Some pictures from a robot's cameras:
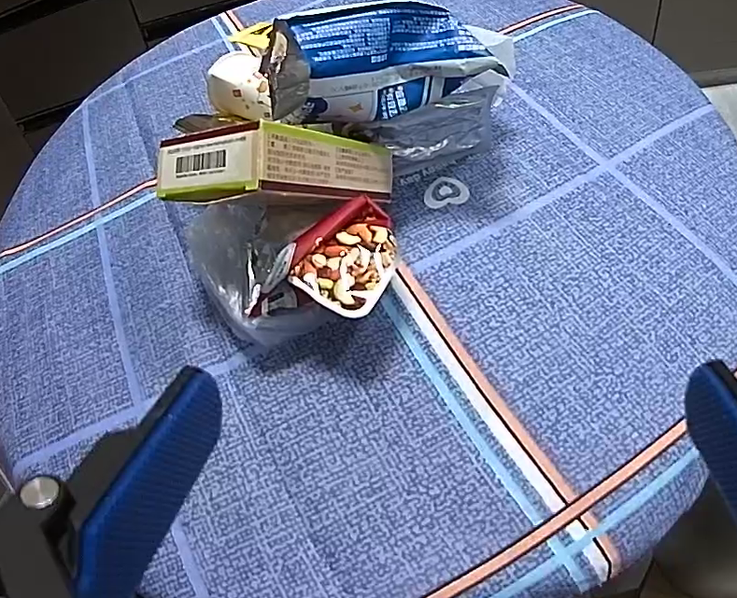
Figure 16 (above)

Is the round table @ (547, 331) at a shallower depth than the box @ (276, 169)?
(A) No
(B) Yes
(A)
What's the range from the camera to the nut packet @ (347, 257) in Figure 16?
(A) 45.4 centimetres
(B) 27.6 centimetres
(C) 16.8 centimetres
(B)
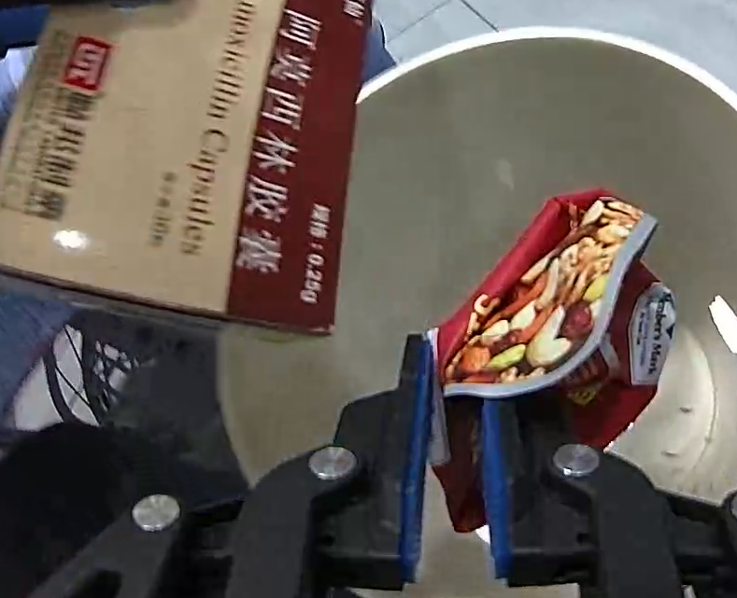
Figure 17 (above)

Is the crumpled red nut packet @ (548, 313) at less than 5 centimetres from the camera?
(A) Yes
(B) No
(B)
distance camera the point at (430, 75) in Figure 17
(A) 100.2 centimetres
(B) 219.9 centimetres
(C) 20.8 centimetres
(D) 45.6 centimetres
(C)
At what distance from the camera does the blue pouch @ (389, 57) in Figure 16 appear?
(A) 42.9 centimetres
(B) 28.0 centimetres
(B)
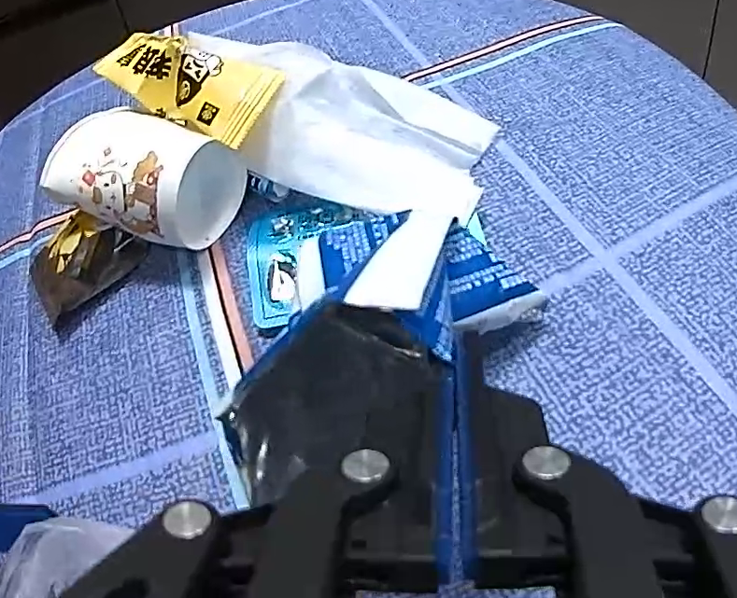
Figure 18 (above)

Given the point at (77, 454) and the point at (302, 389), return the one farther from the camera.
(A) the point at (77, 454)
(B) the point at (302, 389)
(A)
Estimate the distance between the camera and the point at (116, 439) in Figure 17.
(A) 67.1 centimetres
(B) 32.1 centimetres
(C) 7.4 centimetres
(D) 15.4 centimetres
(B)
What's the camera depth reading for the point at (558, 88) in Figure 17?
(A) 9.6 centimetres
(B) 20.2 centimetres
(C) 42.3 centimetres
(B)
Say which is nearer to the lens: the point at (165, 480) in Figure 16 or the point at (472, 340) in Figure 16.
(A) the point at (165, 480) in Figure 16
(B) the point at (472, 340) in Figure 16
(A)
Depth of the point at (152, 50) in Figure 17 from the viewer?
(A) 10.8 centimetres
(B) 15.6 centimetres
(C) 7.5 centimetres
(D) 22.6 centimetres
(A)
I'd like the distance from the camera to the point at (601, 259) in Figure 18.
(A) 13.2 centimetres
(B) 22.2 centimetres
(B)
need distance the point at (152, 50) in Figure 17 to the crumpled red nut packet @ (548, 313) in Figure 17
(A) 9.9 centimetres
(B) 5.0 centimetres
(A)
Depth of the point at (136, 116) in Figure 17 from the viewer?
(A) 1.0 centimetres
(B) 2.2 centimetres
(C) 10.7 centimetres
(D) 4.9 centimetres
(C)
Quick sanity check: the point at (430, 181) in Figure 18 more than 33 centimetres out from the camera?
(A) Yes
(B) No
(B)
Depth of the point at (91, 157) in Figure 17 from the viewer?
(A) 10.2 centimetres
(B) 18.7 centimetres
(A)
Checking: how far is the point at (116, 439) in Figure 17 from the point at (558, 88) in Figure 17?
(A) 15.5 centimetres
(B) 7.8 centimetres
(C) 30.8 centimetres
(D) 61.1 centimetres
(C)
